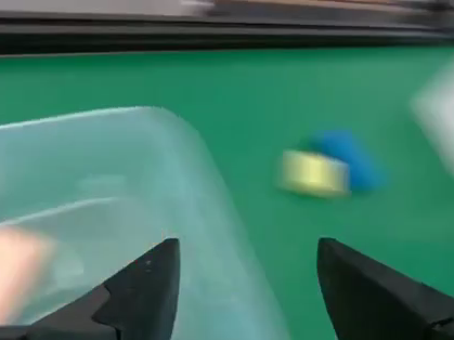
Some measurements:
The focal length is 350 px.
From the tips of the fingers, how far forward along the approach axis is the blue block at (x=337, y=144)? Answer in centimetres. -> 21.4 centimetres along the approach axis.
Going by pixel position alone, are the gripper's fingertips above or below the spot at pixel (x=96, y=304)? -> In the camera image, the gripper's fingertips are above the spot at pixel (x=96, y=304).
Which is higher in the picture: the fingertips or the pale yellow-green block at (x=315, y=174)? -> In the picture, the pale yellow-green block at (x=315, y=174) appears higher than the fingertips.
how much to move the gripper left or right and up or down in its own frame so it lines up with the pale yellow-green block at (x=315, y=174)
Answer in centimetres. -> Go 7.0 centimetres to the right and 2.4 centimetres down.
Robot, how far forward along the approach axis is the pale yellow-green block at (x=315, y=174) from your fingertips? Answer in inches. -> That'd be 7.1 inches.
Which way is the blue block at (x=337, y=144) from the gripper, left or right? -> That's right.
